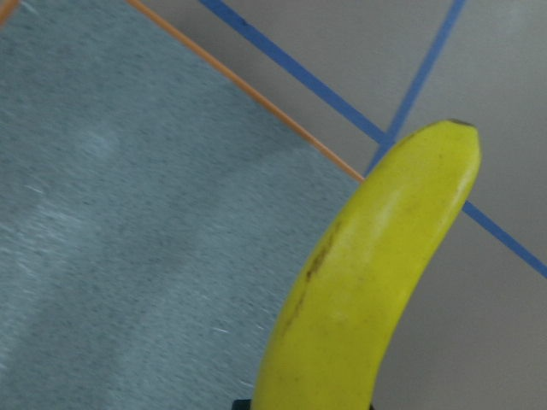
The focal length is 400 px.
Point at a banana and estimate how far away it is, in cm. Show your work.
Pixel: (354, 286)
Edges: (316, 245), (412, 291)
Span in the image = √((412 - 316)² + (291 - 245)²) = 106 px
Real span ≈ 2.9 cm
Distance = focal length · real span / span in the image = 400 · 2.9 / 106 = 10.9 cm
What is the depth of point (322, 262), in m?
0.110
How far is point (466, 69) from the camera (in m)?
0.332
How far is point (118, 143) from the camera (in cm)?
19.2
